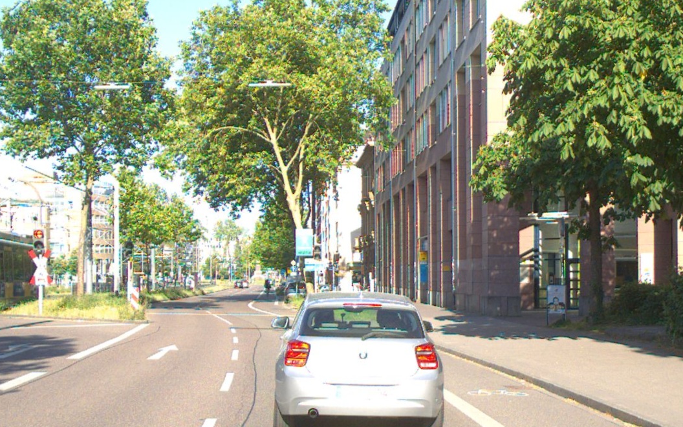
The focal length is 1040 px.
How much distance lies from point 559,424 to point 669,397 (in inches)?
88.3

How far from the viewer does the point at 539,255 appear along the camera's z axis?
47.9 m

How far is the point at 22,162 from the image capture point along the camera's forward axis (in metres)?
44.4

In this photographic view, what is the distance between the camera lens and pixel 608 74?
1906 cm

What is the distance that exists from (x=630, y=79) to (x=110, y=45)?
2794cm

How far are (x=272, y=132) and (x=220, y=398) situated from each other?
50.6m

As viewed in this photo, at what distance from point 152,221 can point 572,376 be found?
57.2 m

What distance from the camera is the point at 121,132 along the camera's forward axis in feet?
144

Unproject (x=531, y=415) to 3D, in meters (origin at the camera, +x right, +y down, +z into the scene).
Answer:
(2.28, 2.29, 12.30)

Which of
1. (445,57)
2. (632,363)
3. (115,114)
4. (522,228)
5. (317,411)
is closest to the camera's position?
(317,411)

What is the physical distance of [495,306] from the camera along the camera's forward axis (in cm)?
4064

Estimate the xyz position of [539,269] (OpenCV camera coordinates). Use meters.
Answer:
(9.17, 2.46, 47.83)

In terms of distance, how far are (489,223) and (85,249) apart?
17108 mm

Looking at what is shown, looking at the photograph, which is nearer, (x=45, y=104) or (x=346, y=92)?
(x=45, y=104)

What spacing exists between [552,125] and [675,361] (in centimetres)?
483

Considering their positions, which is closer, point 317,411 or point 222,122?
point 317,411

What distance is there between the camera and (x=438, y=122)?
54783mm

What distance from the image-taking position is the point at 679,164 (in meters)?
20.5

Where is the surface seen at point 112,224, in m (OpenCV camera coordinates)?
(-15.86, 0.72, 73.29)

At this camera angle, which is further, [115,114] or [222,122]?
[222,122]

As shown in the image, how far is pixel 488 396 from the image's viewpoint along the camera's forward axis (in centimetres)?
1429

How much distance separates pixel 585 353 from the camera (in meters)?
20.2

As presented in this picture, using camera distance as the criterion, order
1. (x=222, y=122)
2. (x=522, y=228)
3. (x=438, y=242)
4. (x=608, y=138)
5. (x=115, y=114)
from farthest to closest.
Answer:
(x=222, y=122) > (x=438, y=242) > (x=522, y=228) > (x=115, y=114) > (x=608, y=138)
